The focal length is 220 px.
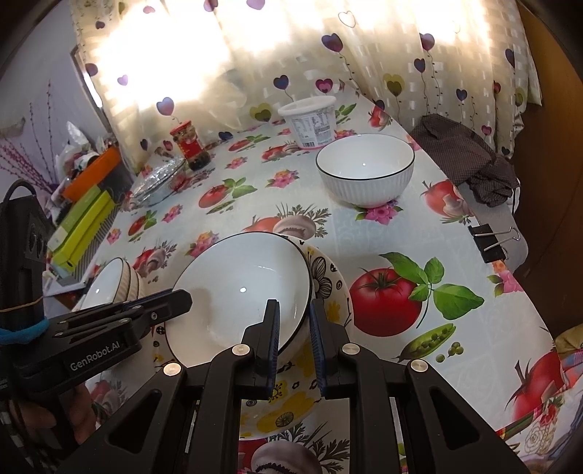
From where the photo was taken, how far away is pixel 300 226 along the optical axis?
0.914 ft

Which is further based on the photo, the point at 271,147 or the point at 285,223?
the point at 271,147

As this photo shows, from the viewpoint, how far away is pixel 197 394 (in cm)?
6.0

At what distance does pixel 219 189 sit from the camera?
0.422m

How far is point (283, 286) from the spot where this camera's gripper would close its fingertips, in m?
0.031

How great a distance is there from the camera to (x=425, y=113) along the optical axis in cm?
51.5

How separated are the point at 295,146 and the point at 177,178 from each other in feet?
0.986

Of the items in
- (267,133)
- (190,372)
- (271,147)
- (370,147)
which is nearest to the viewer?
(190,372)

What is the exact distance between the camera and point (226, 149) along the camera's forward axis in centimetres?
58.9

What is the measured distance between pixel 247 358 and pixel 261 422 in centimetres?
8.3

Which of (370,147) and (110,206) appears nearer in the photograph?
(370,147)

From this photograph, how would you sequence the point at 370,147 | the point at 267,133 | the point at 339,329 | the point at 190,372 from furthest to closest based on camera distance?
the point at 267,133, the point at 370,147, the point at 339,329, the point at 190,372

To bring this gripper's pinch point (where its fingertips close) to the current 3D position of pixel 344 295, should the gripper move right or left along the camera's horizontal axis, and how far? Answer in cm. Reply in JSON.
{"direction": "right", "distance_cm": 3.5}

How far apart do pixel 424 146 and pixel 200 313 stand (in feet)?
2.285

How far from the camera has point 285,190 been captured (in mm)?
343

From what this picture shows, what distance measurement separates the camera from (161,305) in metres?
0.138

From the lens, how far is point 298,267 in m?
0.149

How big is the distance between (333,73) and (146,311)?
2.284 ft

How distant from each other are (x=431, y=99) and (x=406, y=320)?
2.371 ft

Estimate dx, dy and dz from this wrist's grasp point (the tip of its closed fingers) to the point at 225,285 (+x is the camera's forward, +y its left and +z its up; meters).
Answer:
(0.049, 0.055, 0.005)

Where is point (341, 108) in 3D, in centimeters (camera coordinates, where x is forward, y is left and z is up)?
(50.8, -13.7, 37.5)

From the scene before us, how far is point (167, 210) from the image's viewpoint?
445 mm

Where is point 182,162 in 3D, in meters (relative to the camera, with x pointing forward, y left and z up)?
(0.495, 0.276, 0.217)

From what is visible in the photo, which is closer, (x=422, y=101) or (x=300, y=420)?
(x=300, y=420)

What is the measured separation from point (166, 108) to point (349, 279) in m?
0.711

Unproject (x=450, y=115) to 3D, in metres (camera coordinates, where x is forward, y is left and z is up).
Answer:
(0.531, -0.555, 0.461)

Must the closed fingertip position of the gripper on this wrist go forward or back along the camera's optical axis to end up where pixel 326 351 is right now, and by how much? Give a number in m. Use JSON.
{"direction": "back", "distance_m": 0.051}
